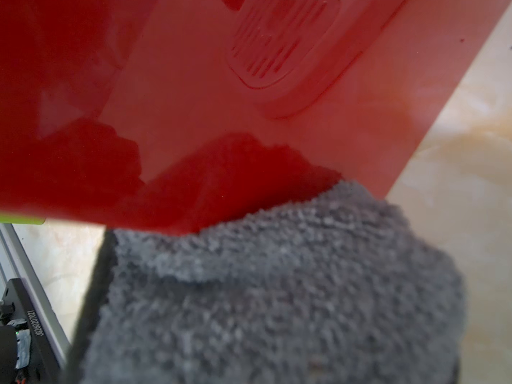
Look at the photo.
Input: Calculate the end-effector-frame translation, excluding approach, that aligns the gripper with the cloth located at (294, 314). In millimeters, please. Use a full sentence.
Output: Aligning the claw with the cloth in the tool frame takes 5 millimeters to the right and 46 millimeters up.
